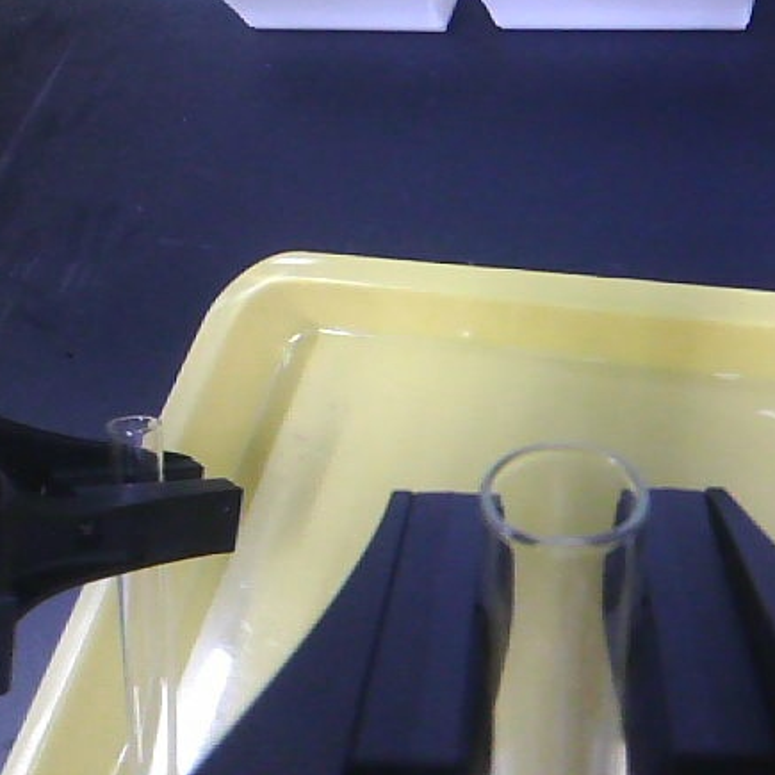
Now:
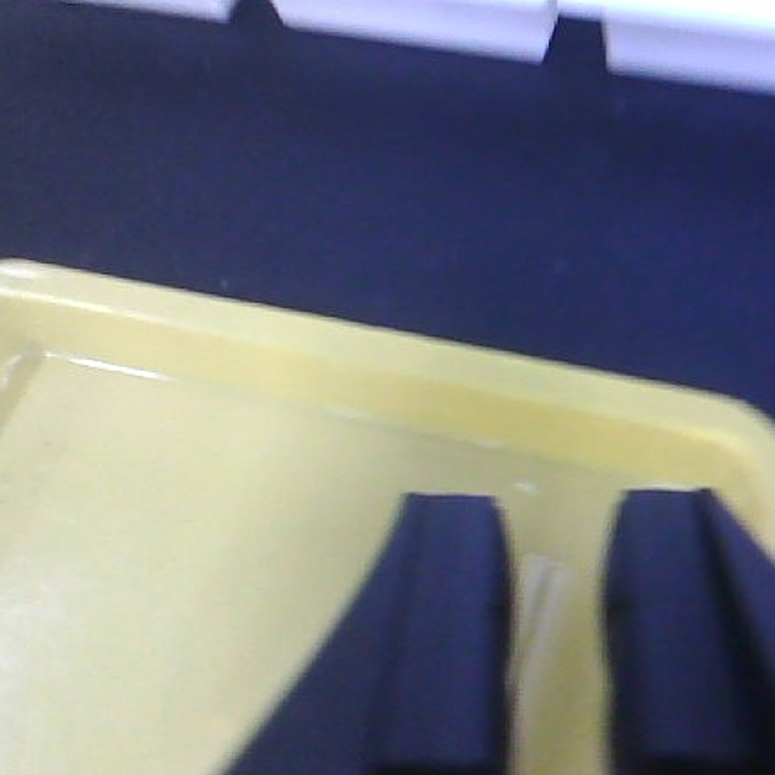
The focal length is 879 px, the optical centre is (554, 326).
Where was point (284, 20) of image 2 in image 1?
[497, 22]
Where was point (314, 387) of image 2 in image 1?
[561, 339]
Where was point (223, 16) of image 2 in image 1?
[442, 27]
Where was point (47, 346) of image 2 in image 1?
[321, 324]
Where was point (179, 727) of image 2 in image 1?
hidden
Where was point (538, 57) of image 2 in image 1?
[742, 23]
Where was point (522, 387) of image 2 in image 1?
[764, 320]
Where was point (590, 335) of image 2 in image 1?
out of view
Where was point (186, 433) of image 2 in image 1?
[450, 389]
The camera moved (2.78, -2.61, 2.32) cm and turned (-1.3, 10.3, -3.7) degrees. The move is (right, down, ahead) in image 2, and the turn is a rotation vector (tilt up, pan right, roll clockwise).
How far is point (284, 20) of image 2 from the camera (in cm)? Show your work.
Same point in image 1: (497, 22)
Lens distortion: small
Corrected for the turn = (497, 22) rotated by (1.3, -10.3, 3.7) degrees = (355, -17)
Shift in x = 355 − 284 = 71 px
Pixels from centre = 355 − 554 = -199 px
Depth = (focal length × move right − pixels from centre × move ahead) ÷ shift = (879 × 2.78 − (-199) × 2.32) ÷ 71 = (2443.62 − (-461.68)) ÷ 71 = 2905.3 ÷ 71 = 40.9 cm
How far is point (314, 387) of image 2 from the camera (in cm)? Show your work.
Same point in image 1: (561, 339)
Lens distortion: small
Corrected for the turn = (561, 339) rotated by (1.3, -10.3, 3.7) degrees = (401, 314)
Shift in x = 401 − 314 = 87 px
Pixels from centre = 401 − 554 = -153 px
Depth = (focal length × move right − pixels from centre × move ahead) ÷ shift = (879 × 2.78 − (-153) × 2.32) ÷ 87 = (2443.62 − (-354.96)) ÷ 87 = 2798.58 ÷ 87 = 32.2 cm
